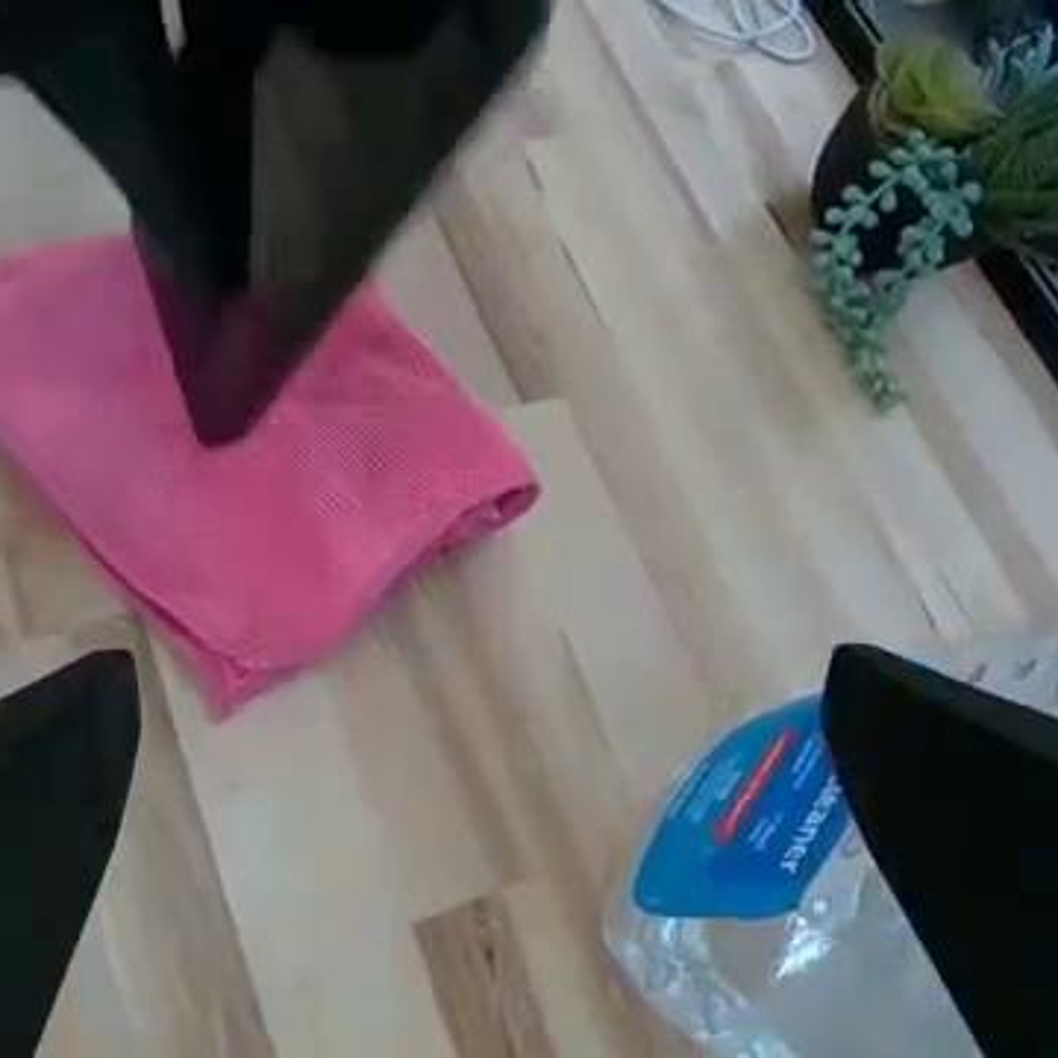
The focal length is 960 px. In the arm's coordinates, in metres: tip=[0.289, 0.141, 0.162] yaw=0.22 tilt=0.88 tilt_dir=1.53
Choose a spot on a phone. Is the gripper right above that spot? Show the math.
Phone: pixel (254, 177)
Where the gripper would land: (246, 888)
Offset right in the picture: about -0.030 m
Offset up in the picture: about 0.118 m
Picture right, in the arm's axes = (cos(yaw), sin(yaw)) = (cos(0.22), sin(0.22)) = (0.976, 0.218)
Picture up, in the arm's axes = (-sin(yaw), cos(yaw)) = (-0.218, 0.976)
Move = offset right * picture right + offset up * picture up = -0.030 * (0.976, 0.218) + 0.118 * (-0.218, 0.976) = (-0.055, 0.109) m
Target = tip + move = (0.289, 0.141) + (-0.055, 0.109) = (0.234, 0.250) m
Distance to move = sqrt((-0.055)^2 + 0.109^2) = 0.122 m
Lined up (within 0.02 m)? 0.122 >= 0.02, so no
